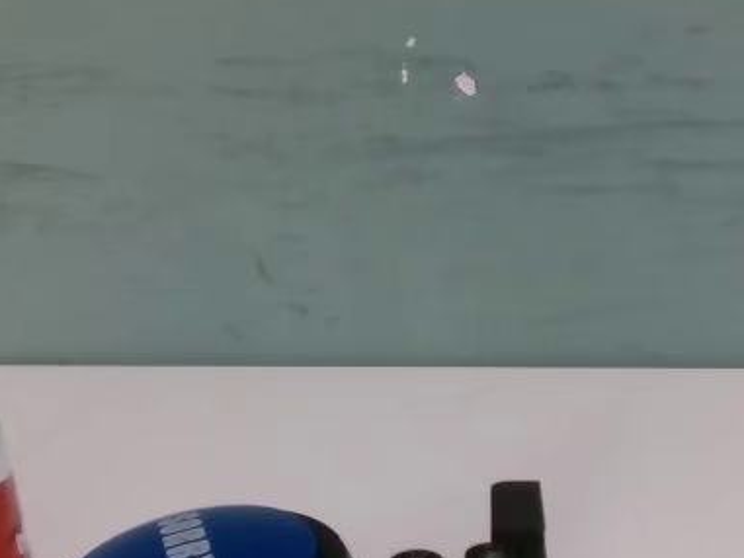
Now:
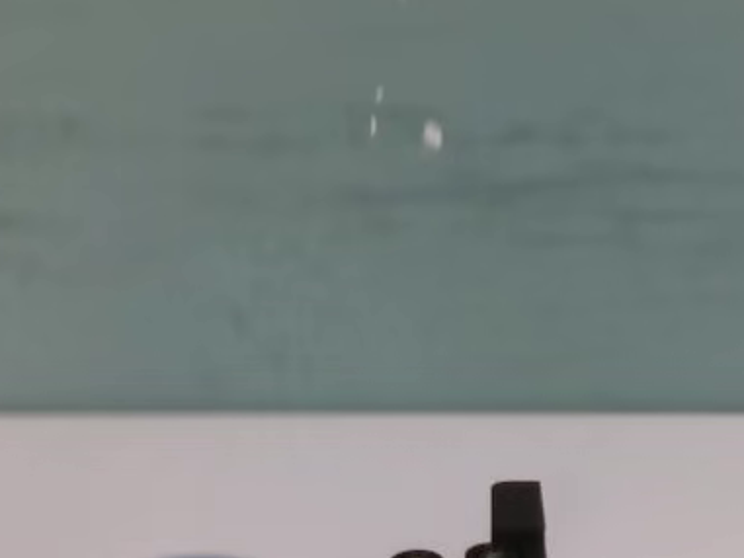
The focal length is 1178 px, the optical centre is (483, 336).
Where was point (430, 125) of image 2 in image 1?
[462, 76]
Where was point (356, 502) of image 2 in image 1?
[390, 455]
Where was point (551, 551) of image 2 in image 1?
[591, 503]
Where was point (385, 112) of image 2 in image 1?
[416, 61]
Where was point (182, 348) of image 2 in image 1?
[210, 302]
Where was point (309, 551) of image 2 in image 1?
[345, 503]
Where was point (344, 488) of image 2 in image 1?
[378, 441]
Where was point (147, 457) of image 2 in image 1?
[177, 411]
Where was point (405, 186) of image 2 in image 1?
[437, 136]
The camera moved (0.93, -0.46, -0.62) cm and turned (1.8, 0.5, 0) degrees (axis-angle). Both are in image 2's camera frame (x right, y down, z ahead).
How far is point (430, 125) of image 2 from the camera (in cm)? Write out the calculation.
In image 1: (462, 76)
Lens distortion: small
With the camera's turn undone = (462, 76) rotated by (-1.8, -0.5, 0) degrees = (452, 115)
Shift in x = 452 - 430 = 22 px
Pixels from centre = 452 - 483 = -31 px
Depth = (focal length * move right - pixels from centre * move ahead) / shift = (1178 * 0.93 - (-31) * (-0.62)) / 22 = (1095.54 - 19.22) / 22 = 1076.32 / 22 = 48.9 cm
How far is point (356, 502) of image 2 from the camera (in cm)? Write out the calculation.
In image 1: (390, 455)
Lens distortion: small
With the camera's turn undone = (390, 455) rotated by (-1.8, -0.5, 0) degrees = (379, 493)
Shift in x = 379 - 356 = 23 px
Pixels from centre = 379 - 483 = -104 px
Depth = (focal length * move right - pixels from centre * move ahead) / shift = (1178 * 0.93 - (-104) * (-0.62)) / 23 = (1095.54 - 64.48) / 23 = 1031.06 / 23 = 44.8 cm
